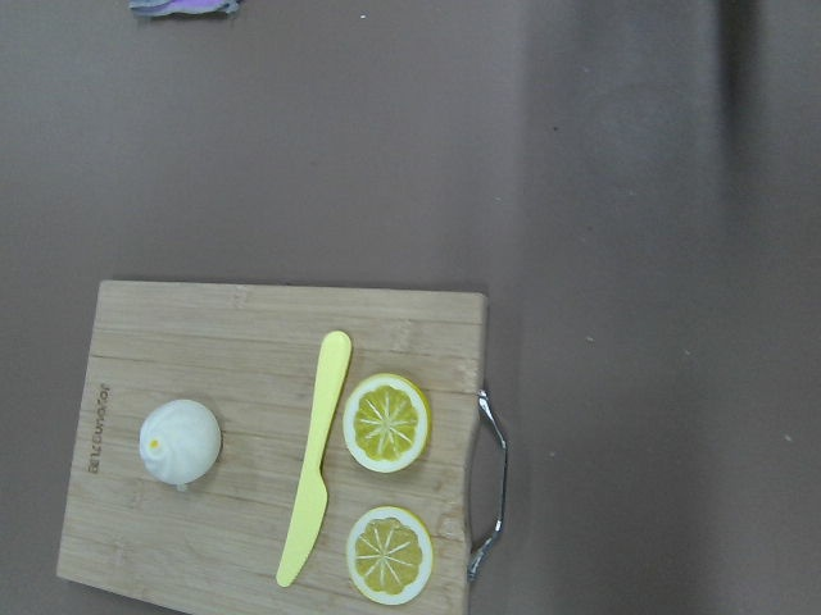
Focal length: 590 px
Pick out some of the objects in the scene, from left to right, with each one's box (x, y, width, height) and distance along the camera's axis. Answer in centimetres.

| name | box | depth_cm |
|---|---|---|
| wooden cutting board | [58, 282, 428, 333] | 43.8 |
| white garlic bulb | [140, 400, 82, 91] | 40.8 |
| yellow plastic knife | [276, 331, 75, 256] | 40.6 |
| yellow lemon slice | [343, 373, 87, 100] | 37.6 |
| yellow lemon slice | [346, 506, 88, 99] | 37.3 |

